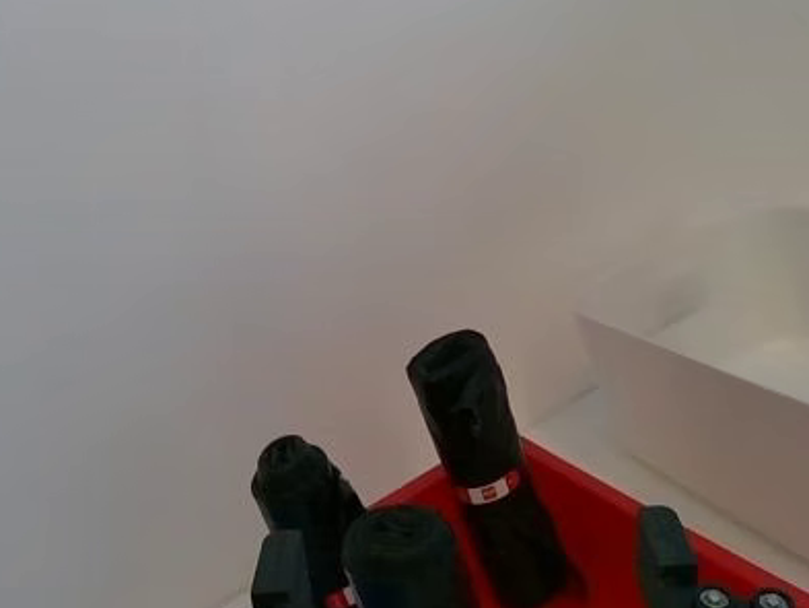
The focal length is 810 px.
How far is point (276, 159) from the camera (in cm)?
50.3
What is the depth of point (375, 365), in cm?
56.2
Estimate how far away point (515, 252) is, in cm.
60.1
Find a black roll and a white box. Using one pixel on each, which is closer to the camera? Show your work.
Black roll: pixel (455, 374), depth: about 39.4 cm
White box: pixel (785, 363), depth: about 59.9 cm
Comparison: 39.4 < 59.9
Closer to the camera: black roll
